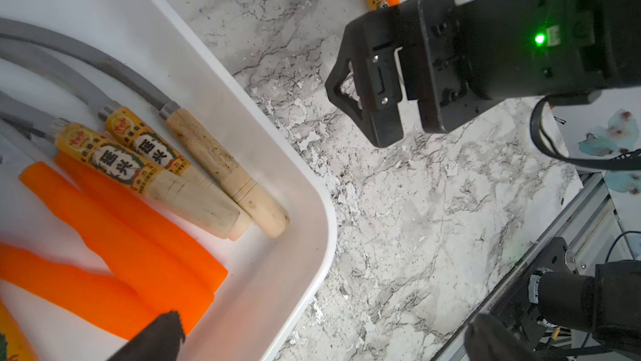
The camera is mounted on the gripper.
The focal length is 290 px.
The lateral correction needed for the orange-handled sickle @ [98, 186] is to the left.
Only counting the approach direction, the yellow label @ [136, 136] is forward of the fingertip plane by 14.2 cm.
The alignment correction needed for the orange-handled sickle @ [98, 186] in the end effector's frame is 15.3 cm to the left and 2.1 cm down.
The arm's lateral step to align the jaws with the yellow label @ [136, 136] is 13.7 cm to the left.
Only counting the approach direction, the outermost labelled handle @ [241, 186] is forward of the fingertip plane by 14.9 cm.
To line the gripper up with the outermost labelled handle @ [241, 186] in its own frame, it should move 6.5 cm to the left and 4.3 cm down.
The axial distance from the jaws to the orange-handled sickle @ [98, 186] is 11.3 cm.
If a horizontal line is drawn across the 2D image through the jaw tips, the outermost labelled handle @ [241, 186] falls above it.
